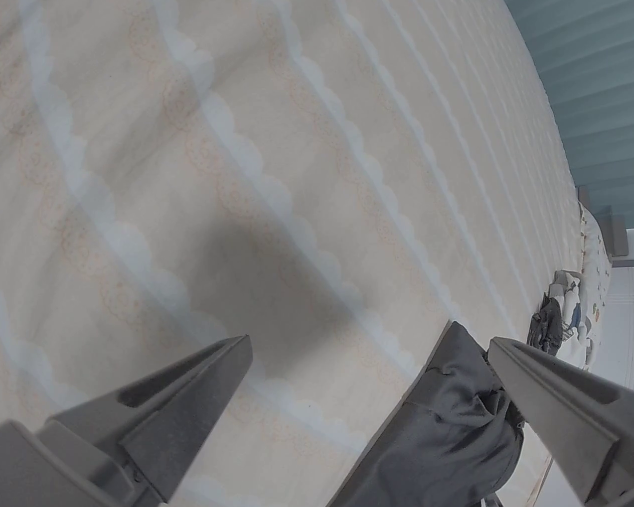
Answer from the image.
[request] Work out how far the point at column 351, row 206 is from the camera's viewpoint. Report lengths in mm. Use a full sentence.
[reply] The point at column 351, row 206 is at a depth of 177 millimeters.
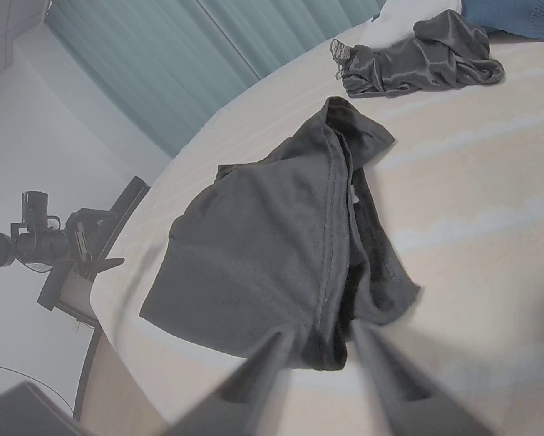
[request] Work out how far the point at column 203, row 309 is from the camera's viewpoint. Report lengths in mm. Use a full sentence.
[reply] The point at column 203, row 309 is at a depth of 207 millimeters.
